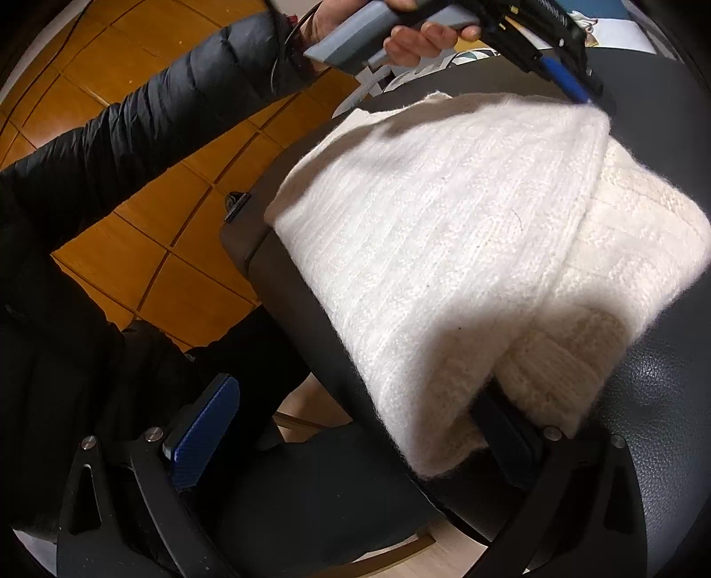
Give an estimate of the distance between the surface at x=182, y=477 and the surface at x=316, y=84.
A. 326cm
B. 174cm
B. 174cm

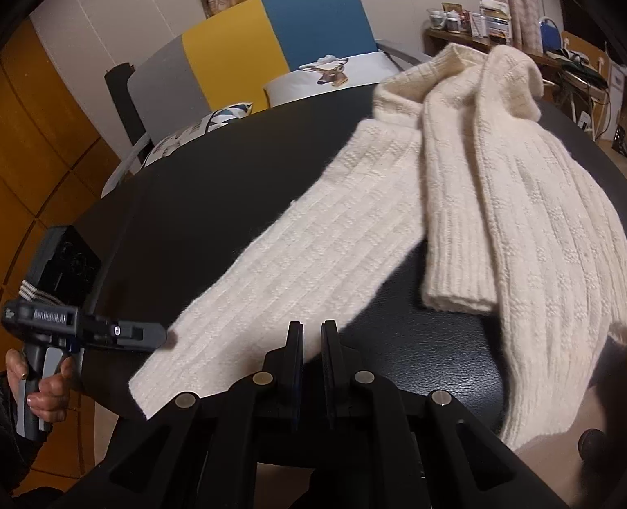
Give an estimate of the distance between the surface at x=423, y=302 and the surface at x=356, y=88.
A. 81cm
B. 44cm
B. 44cm

